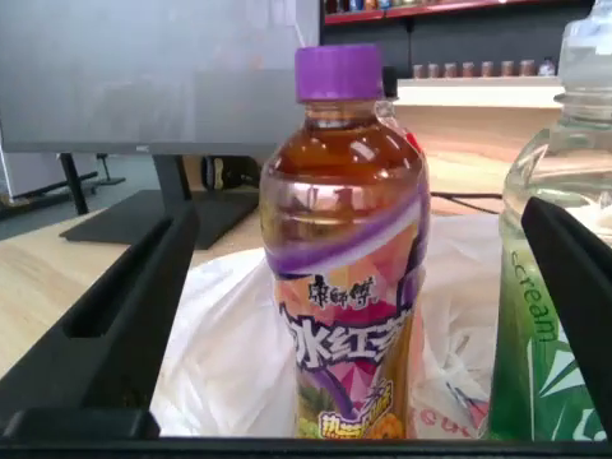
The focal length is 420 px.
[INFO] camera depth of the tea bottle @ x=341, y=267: 13.1 cm
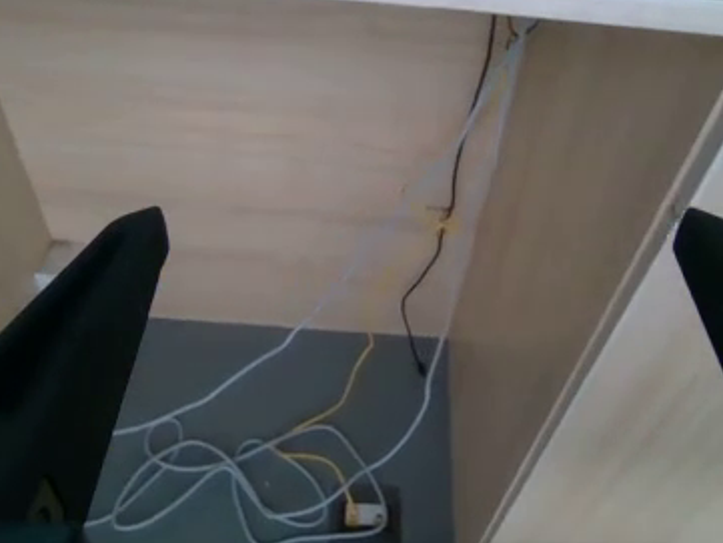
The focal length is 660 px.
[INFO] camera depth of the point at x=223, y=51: 89.8 cm
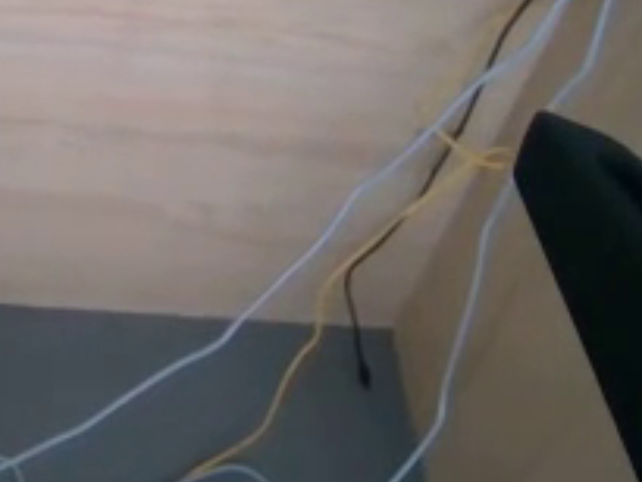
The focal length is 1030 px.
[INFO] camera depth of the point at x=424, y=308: 130.8 cm
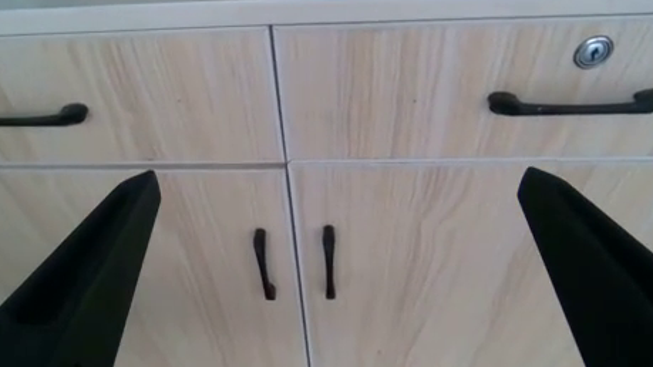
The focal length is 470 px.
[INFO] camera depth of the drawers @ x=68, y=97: 36.5 cm
